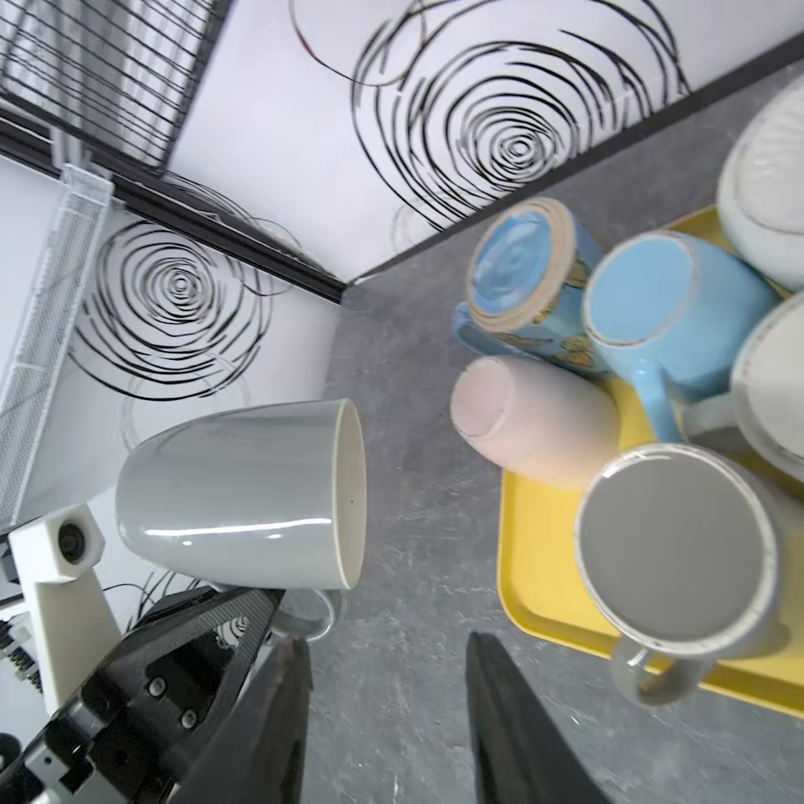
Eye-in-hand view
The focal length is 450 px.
1. Suppose someone insists the pink mug located at (530, 417) is not closer to the camera than the grey mug located at (237, 494). Are they wrong or right? Format: JSON
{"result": "right"}
2. With scissors working up from the picture's bottom, which of the grey mug located at (237, 494) or the light blue mug located at (669, 307) do they reach first? Format: JSON
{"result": "the grey mug"}
3. If someone meant to list the light blue mug located at (669, 307) and the grey mug located at (237, 494) from right to left but mistakenly went left to right, which would they name first, the grey mug located at (237, 494) or the light blue mug located at (669, 307)? Format: JSON
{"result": "the grey mug"}
4. A list sorted from nearest to farthest from the camera puts the pink mug located at (530, 417) before the grey mug located at (237, 494). Is that order correct or wrong? Format: JSON
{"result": "wrong"}
5. Suppose a detector swapped the horizontal pixel positions of the light blue mug located at (669, 307) and the grey mug located at (237, 494), with x growing rightward. Would the x-value it gives the grey mug located at (237, 494) be too large or too small? Format: JSON
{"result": "too large"}
6. To line up the gripper with the pink mug located at (530, 417), which way, right or left, should the pink mug located at (530, 417) be moved in the camera's view? Format: JSON
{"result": "left"}
